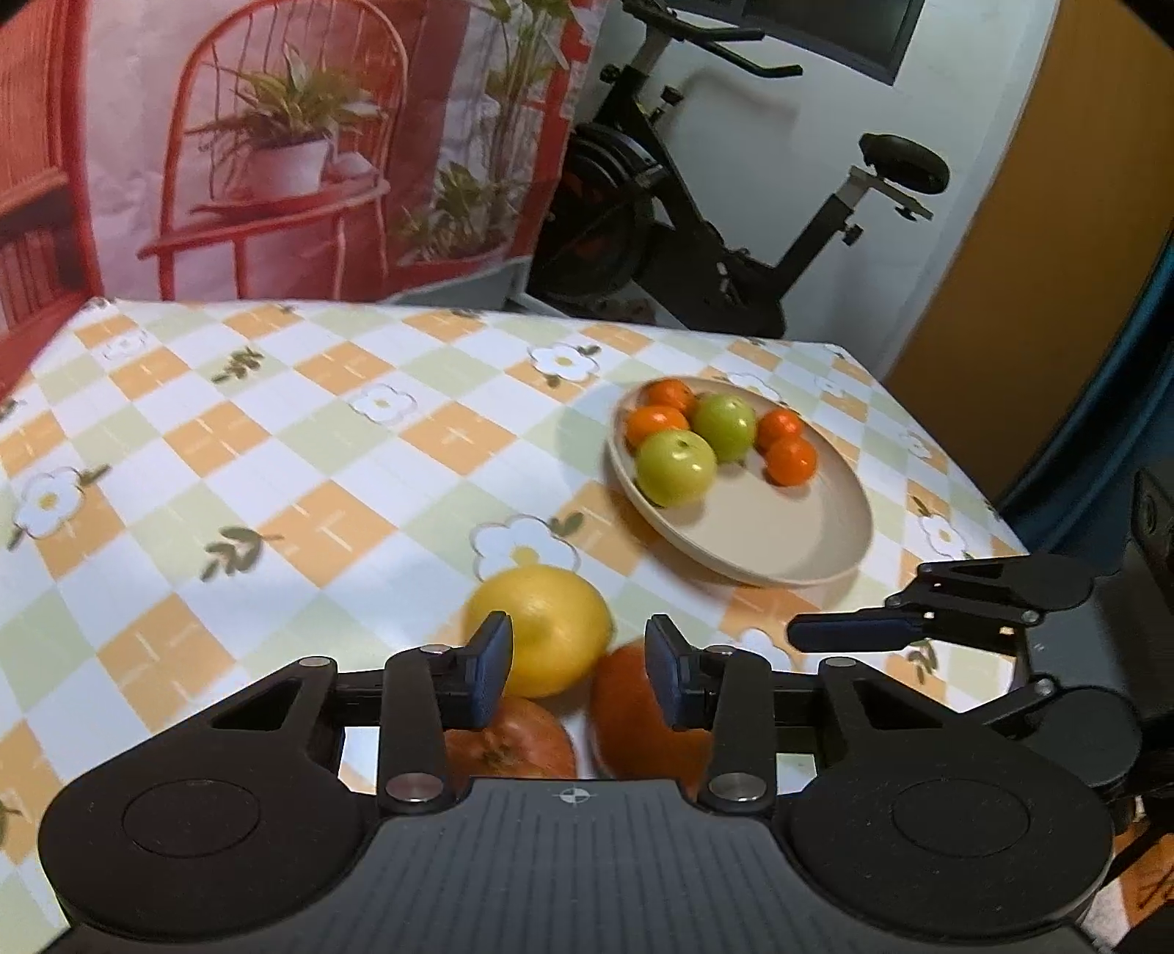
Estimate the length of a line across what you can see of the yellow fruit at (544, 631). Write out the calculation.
Physical size ≈ 5.2 cm
Edges: (505, 570), (577, 682)
Apparent size = √((577 − 505)² + (682 − 570)²) = 133 px
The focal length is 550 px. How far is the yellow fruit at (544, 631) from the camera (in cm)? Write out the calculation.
Depth = focal length × physical size / apparent size = 550 × 5.2 / 133 = 21.5 cm
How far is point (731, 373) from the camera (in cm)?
49.4
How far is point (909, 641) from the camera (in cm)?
19.0
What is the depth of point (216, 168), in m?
0.518
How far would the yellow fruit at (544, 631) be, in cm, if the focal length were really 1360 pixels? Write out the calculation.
Depth = focal length × physical size / apparent size = 1360 × 5.2 / 133 = 53.2 cm
